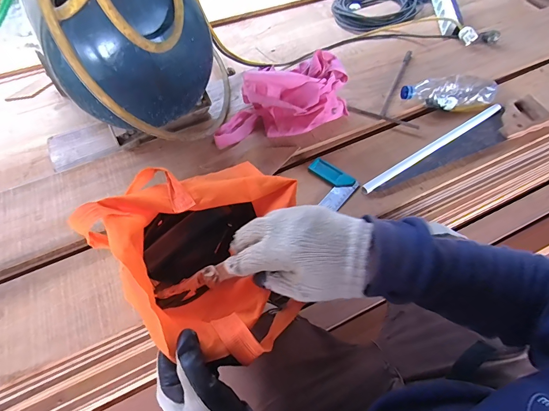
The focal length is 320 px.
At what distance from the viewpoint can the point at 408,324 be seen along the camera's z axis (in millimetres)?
512

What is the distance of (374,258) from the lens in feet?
0.987

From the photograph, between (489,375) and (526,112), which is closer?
(489,375)

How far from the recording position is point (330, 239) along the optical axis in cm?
30.7

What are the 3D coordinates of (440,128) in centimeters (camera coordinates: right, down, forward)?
(39.7, -18.3, 77.7)

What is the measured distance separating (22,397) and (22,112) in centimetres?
79.1

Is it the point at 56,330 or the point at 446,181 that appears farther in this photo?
the point at 446,181

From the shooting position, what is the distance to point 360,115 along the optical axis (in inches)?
31.03

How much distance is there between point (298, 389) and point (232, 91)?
72.1cm

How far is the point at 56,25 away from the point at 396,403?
0.638 meters

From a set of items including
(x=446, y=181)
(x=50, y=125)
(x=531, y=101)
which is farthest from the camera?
(x=50, y=125)

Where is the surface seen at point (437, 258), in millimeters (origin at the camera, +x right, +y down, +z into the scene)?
(159, 52, 316)

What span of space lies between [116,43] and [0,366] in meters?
0.552

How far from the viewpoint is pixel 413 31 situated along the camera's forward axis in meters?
1.060

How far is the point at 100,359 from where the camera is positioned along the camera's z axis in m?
0.546

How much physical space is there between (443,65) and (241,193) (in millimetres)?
774

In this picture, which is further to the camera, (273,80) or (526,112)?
(526,112)

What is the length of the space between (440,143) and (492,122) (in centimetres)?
14.2

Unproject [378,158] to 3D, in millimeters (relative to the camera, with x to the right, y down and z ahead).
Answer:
(243, -110, 756)

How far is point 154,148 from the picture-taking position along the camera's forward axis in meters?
0.752

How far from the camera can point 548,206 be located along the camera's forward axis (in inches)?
40.26

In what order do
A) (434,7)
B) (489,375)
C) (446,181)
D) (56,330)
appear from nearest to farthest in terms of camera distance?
1. (489,375)
2. (56,330)
3. (446,181)
4. (434,7)

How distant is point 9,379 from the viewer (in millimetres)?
503
